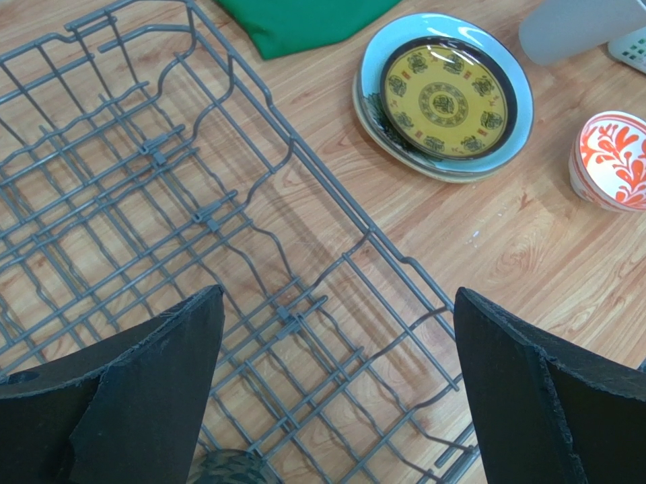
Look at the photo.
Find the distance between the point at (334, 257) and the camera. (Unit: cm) 42.4
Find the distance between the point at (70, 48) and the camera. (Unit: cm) 45.4
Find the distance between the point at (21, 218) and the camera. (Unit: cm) 38.9
